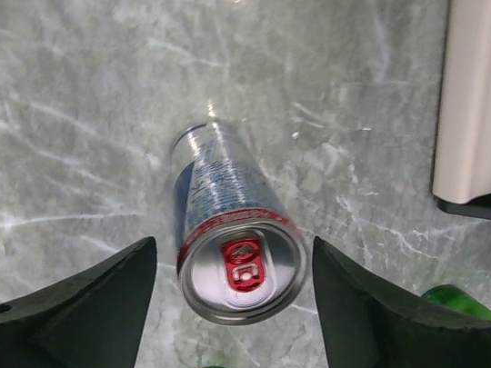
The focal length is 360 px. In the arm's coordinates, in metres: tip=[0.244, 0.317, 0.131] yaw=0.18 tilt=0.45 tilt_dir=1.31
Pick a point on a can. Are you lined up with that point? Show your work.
Can: at (243, 257)
Going straight down, the gripper lands at: (232, 245)
Error right in the image ≈ 0.002 m
Error up in the image ≈ 0.005 m, ignoring height (the point only appears below the landing spot because of the viewpoint)
Image right, in the arm's axes = (cos(yaw), sin(yaw)) = (cos(0.18), sin(0.18)) = (0.984, 0.179)
Image up, in the arm's axes = (-sin(yaw), cos(yaw)) = (-0.179, 0.984)
Move = error right × image right + error up × image up = 0.002 × (0.984, 0.179) + 0.005 × (-0.179, 0.984) = (0.001, 0.005) m
New position = tip + move = (0.244, 0.317) + (0.001, 0.005) = (0.245, 0.322) m
Length of the move = √(0.001² + 0.005²) = 0.005 m
Lined up (within 0.02 m)? 0.005 < 0.02, so yes
